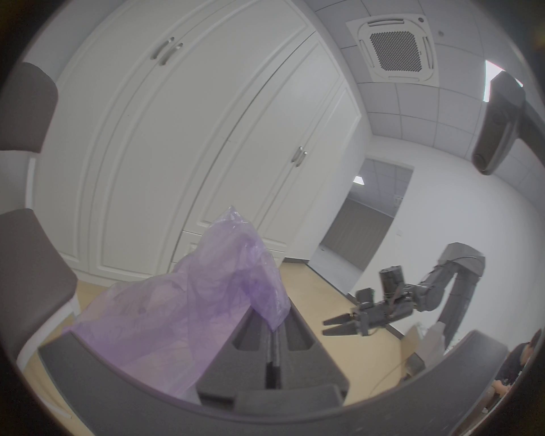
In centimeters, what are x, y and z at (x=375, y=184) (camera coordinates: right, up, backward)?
(331.8, 109.1, -407.7)

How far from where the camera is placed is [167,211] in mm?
527

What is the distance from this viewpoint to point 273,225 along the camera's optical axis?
937 mm

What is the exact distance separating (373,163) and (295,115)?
12.073ft

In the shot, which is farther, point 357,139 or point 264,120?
point 357,139

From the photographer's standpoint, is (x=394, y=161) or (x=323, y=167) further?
(x=394, y=161)

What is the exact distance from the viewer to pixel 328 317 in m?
1.309

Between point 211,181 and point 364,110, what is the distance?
9.135 ft

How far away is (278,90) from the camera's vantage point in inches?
22.02

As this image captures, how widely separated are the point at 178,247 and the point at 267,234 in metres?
0.524

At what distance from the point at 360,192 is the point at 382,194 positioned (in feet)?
2.784

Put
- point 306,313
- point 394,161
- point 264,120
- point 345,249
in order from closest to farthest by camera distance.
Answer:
point 264,120 < point 306,313 < point 394,161 < point 345,249

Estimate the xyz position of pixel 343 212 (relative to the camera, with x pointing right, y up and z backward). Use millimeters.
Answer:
(2893, 238, -5661)

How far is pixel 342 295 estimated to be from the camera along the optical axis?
2.035 m

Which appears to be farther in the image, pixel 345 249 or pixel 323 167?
pixel 345 249

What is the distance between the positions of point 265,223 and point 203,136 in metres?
0.571

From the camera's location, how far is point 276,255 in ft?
3.550

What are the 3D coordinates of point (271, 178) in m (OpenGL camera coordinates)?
(-0.007, 0.214, -0.771)

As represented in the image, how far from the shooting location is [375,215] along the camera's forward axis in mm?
4966

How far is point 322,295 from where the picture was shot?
176.8cm

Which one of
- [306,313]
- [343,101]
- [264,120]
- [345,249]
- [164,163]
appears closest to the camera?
[164,163]

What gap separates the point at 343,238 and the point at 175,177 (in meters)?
5.918

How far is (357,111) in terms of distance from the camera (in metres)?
0.945
